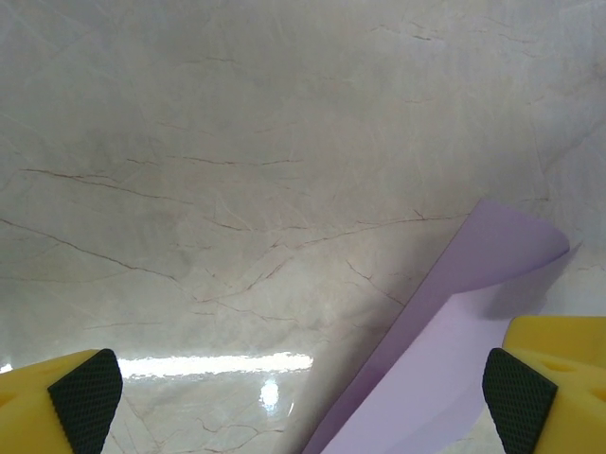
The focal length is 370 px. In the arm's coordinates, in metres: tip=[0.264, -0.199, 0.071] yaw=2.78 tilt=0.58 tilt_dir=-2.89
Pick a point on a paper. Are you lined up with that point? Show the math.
Paper: pixel (445, 349)
Where the gripper would land: (231, 305)
Gap right in the picture ≈ 0.106 m
Gap up in the picture ≈ -0.039 m
Picture right, in the arm's axes = (cos(yaw), sin(yaw)) = (cos(2.78), sin(2.78)) = (-0.935, 0.354)
Picture up, in the arm's axes = (-sin(yaw), cos(yaw)) = (-0.354, -0.935)
Move = gap right · picture right + gap up · picture up = 0.106 · (-0.935, 0.354) + (-0.039) · (-0.354, -0.935) = (-0.085, 0.074) m
Goal = tip + move = (0.264, -0.199) + (-0.085, 0.074) = (0.179, -0.125) m
Length of the move = √((-0.085)² + 0.074²) = 0.113 m
Lined up (within 0.02 m)? 0.113 ≥ 0.02, so no
